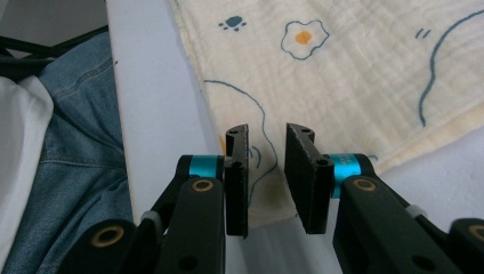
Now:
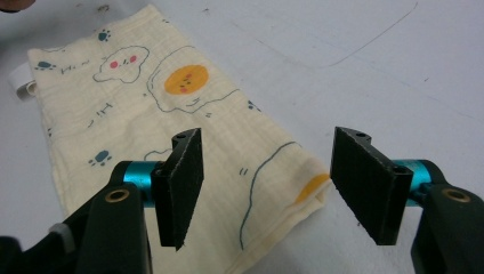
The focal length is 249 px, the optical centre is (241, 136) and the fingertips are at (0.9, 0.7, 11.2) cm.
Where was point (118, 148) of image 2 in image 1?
[252, 15]
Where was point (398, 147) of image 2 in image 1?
out of view
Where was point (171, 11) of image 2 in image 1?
out of view
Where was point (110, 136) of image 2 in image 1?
[243, 3]
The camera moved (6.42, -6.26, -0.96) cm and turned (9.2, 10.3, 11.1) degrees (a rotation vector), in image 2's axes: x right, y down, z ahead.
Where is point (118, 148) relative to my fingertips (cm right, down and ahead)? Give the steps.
Match in image 1: (252, 15)
Lens distortion: small
Without the rotation = (252, 15) rotated by (-9.2, -10.3, -11.1) degrees = (189, 64)
Disparity in y = 64 − 148 = -84 px
Pixels from centre = 64 − 136 = -72 px
Depth = (focal length × move down − pixels from centre × move ahead) ÷ disparity = (249 × (-6.26) − (-72) × (-0.96)) ÷ (-84) = (-1558.74 − 69.12) ÷ (-84) = -1627.86 ÷ (-84) = 19.4 cm
Right of the camera = (x − centre x) × depth ÷ focal length = (118 − 241) × 19.4 ÷ 249 = -9.6 cm
Down from the camera = (y − centre y) × depth ÷ focal length = (148 − 136) × 19.4 ÷ 249 = 0.9 cm
Offset = (right, down, depth) − fingertips = (-9.6, 0.9, 19.4) − (0.9, 0.7, 11.2) = (-10.5, 0.2, 8.2) cm
Is that point where the fingertips would close? no
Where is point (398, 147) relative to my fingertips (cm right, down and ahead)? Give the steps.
Match in image 1: out of view, so can't triangulate
Estimated depth ≈ 14.9 cm
Right of the camera = (x − centre x) × depth ÷ focal length = (398 − 241) × 14.9 ÷ 249 = 9.4 cm
Down from the camera = (y − centre y) × depth ÷ focal length = (147 − 136) × 14.9 ÷ 249 = 0.7 cm
Offset = (right, down, depth) − fingertips = (9.4, 0.7, 14.9) − (0.9, 0.7, 11.2) = (8.5, 0.0, 3.7) cm
Is that point where the fingertips would close? no
